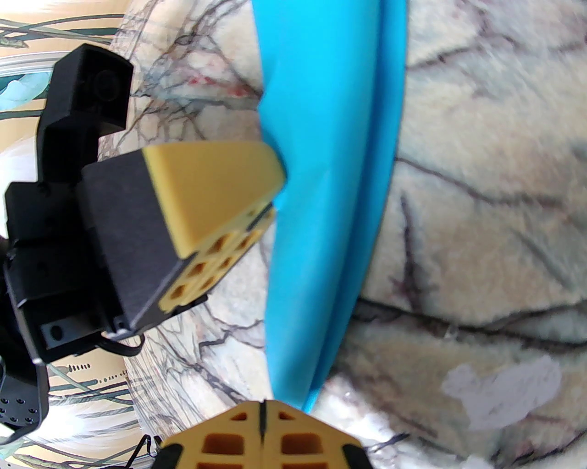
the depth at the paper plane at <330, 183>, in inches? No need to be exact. 3 inches.
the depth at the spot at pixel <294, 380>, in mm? 100 millimetres.
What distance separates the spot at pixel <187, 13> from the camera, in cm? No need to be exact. 16 centimetres.
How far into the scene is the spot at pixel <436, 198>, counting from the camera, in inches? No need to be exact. 3 inches.
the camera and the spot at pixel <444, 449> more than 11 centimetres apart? No.
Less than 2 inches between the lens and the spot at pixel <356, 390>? No.
